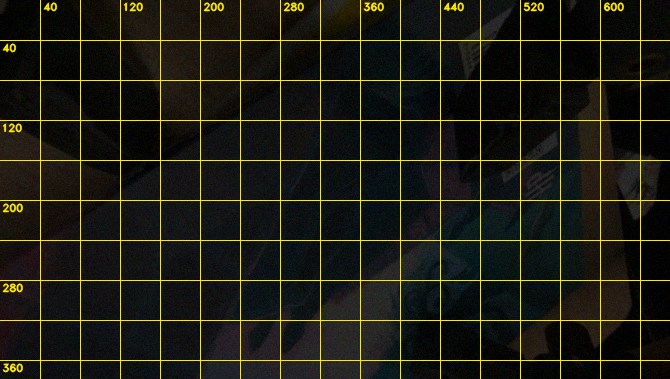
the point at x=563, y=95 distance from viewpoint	0.060 m.
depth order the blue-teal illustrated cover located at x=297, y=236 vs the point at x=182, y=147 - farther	The blue-teal illustrated cover located at x=297, y=236.
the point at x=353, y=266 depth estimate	0.126 m.
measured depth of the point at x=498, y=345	0.135 m.
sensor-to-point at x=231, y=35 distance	0.105 m.
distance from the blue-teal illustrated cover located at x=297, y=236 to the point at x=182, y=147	0.042 m.
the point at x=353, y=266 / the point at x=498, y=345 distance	0.068 m.
